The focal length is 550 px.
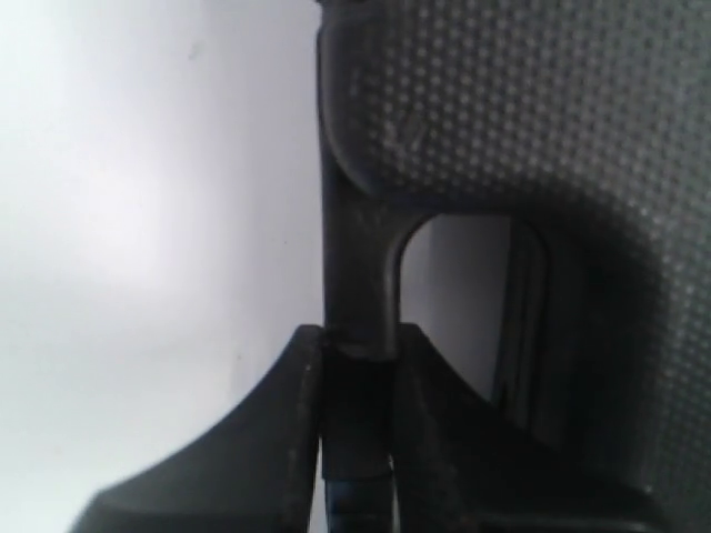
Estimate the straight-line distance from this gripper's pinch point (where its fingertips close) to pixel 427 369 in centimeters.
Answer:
2.9

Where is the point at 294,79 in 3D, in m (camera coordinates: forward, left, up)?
(0.124, 0.013, 0.037)

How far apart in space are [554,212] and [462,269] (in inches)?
2.26

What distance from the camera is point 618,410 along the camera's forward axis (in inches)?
3.50

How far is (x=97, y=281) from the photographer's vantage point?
141mm

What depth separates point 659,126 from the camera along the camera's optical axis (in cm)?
7.5

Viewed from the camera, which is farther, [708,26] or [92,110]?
[92,110]

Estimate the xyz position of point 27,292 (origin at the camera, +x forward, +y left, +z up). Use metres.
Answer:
(0.142, 0.084, -0.013)

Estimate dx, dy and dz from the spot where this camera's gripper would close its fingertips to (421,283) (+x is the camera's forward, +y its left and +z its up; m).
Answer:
(0.019, -0.016, 0.021)

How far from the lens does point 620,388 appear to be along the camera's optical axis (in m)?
0.09

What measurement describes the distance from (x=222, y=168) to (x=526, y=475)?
0.314 feet

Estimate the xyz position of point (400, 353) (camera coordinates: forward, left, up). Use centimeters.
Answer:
(10.1, -0.9, -2.1)

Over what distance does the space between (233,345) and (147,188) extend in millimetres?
46

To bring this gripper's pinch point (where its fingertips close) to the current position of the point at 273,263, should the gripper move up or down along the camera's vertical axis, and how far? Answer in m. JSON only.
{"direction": "up", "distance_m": 0.026}

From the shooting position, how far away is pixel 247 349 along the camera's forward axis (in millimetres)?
145

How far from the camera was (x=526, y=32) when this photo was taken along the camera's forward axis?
72mm

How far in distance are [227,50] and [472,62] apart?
0.07 meters

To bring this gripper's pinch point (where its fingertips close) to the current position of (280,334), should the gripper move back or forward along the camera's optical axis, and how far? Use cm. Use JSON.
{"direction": "forward", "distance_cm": 2.4}

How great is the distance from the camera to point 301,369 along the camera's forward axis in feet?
0.31

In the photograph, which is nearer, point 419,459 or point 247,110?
point 419,459

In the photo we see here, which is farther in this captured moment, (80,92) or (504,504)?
(80,92)

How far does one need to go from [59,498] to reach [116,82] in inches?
4.82

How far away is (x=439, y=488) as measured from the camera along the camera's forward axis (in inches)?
2.38

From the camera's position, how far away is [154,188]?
0.435 feet

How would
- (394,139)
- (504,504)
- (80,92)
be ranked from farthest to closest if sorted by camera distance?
(80,92) > (394,139) > (504,504)

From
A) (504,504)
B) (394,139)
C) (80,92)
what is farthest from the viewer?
(80,92)

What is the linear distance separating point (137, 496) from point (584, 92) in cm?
7.2
